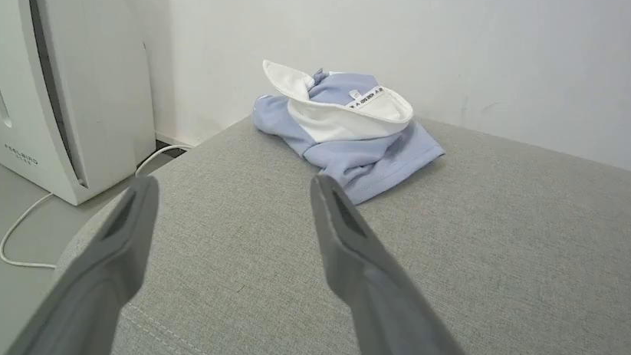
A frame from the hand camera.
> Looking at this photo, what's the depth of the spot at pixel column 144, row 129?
About 106.3 centimetres from the camera.
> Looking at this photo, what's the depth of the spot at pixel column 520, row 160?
About 47.4 centimetres from the camera.
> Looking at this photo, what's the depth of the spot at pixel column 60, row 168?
About 80.2 centimetres from the camera.
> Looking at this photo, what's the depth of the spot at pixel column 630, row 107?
About 63.5 centimetres from the camera.
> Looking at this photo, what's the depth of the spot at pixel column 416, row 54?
About 72.5 centimetres from the camera.
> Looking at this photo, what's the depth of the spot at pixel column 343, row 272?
About 8.5 centimetres from the camera.
